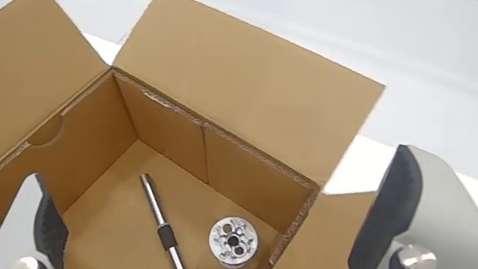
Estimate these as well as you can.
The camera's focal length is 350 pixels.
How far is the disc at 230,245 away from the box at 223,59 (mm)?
217 millimetres
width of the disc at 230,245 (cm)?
6.0 centimetres
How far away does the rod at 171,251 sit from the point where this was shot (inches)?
17.8 inches
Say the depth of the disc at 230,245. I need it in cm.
41.1 centimetres
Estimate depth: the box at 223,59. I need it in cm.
39.4 centimetres
